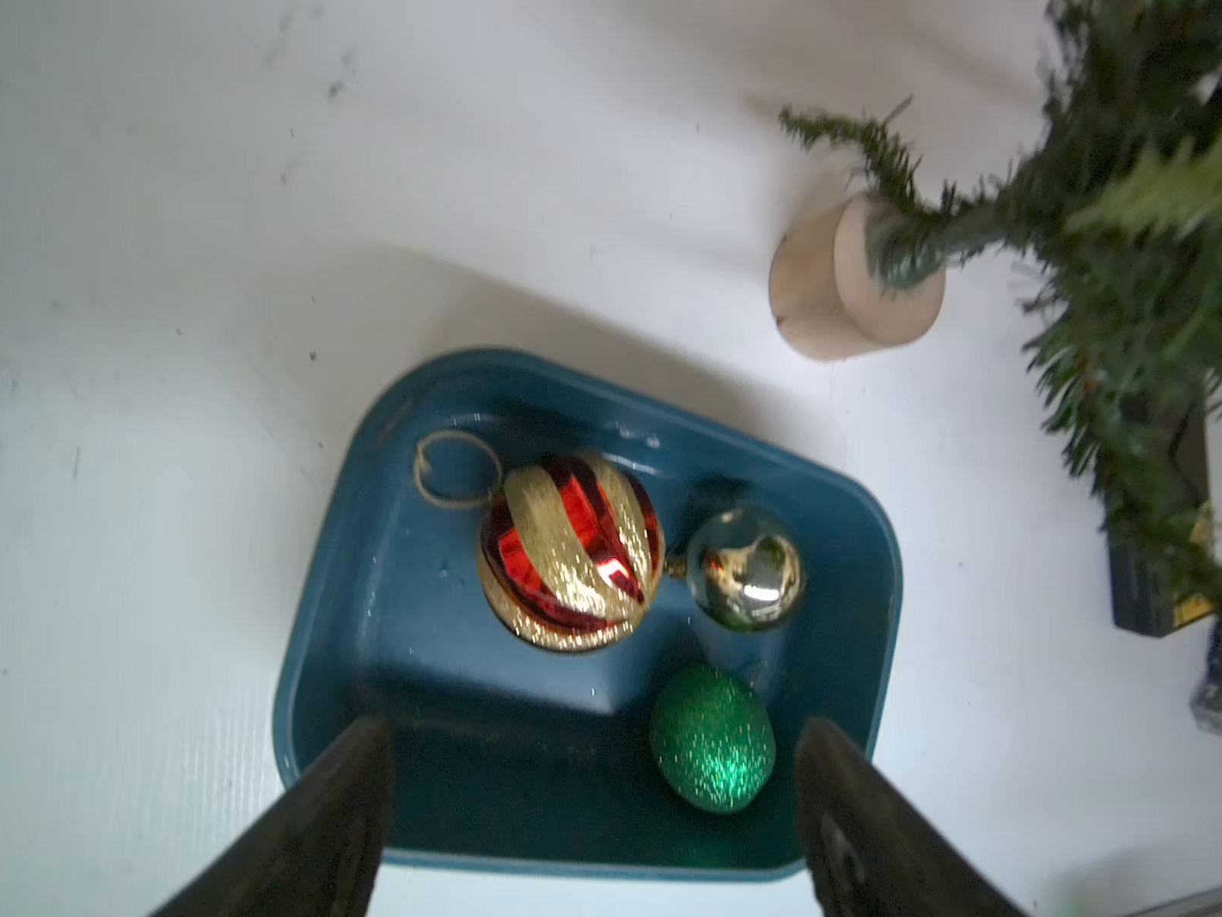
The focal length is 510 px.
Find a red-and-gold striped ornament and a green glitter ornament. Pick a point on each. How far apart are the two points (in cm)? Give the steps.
Red-and-gold striped ornament: at (568, 565), depth ≈ 17.8 cm
Green glitter ornament: at (711, 733), depth ≈ 22.9 cm
Gap across the image ≈ 10.1 cm
Depth gap = 22.9 − 17.8 = 5.1 cm
Total distance = √(gap across the image² + depth gap²) = √(10.1² + 5.1²) = 11.3 cm
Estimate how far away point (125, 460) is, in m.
0.195
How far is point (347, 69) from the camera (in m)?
0.219
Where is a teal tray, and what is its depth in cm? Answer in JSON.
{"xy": [532, 788], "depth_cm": 21.9}
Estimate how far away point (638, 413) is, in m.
0.203
